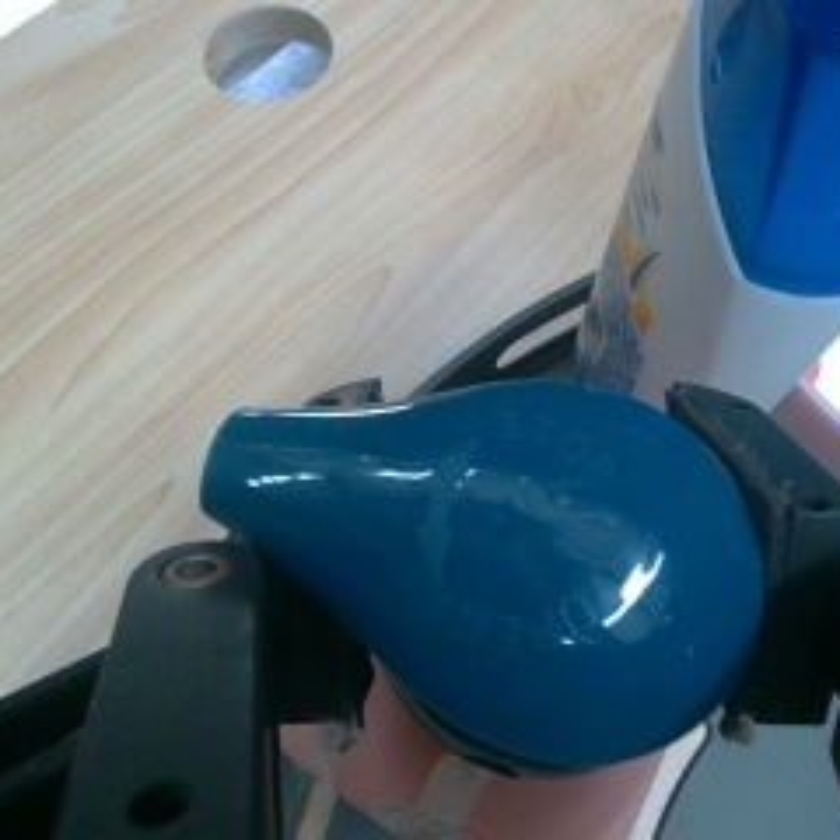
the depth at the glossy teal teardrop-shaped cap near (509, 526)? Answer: The camera is separated from the glossy teal teardrop-shaped cap near (509, 526) by 74 millimeters.
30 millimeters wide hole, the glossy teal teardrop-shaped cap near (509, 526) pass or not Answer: No
